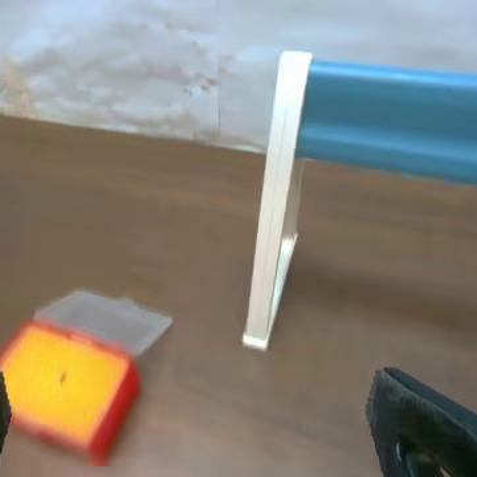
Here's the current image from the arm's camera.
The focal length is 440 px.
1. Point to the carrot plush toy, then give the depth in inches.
Not visible
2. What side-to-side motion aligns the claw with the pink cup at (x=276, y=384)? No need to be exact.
Not in view
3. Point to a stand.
(x=277, y=199)
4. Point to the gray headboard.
No gray headboard in this image
